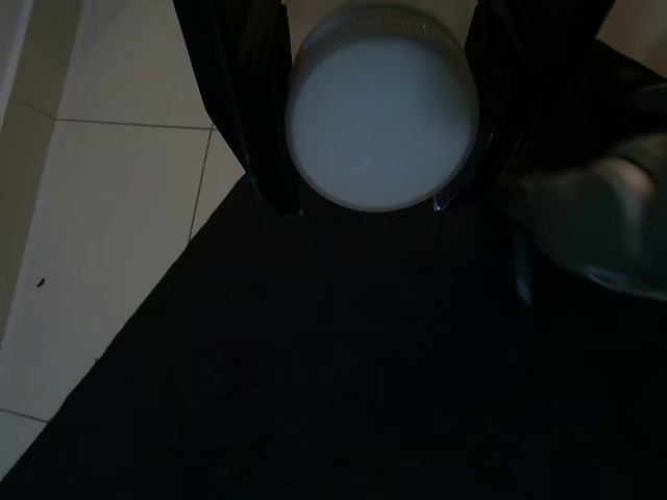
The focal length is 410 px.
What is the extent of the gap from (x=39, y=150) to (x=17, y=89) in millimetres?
120

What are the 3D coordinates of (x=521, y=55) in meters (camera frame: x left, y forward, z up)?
(-0.031, 0.067, 0.033)

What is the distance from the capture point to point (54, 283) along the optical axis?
2.830 ft

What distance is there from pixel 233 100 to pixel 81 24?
1167mm

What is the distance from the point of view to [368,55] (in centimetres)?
6.9

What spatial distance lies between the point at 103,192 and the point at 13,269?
0.811ft

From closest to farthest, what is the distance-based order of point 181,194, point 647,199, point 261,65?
point 261,65 → point 647,199 → point 181,194

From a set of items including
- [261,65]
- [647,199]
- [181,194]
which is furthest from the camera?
[181,194]

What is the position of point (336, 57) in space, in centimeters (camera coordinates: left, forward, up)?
(-0.1, 7.0, 3.4)

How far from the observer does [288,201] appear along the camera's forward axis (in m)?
0.093

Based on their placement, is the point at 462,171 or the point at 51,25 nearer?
the point at 462,171

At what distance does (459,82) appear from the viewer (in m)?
0.071

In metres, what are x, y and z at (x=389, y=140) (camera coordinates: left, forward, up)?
(-0.011, 0.077, 0.022)

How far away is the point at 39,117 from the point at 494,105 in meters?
1.036

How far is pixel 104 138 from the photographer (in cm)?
87.5

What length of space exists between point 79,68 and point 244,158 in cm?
109.5

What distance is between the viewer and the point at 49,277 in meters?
0.867

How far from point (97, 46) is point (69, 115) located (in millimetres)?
167

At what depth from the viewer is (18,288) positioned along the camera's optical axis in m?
0.889

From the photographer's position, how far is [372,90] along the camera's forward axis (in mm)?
72

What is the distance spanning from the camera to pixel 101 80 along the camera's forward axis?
0.898 meters

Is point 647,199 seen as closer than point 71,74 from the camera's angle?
Yes
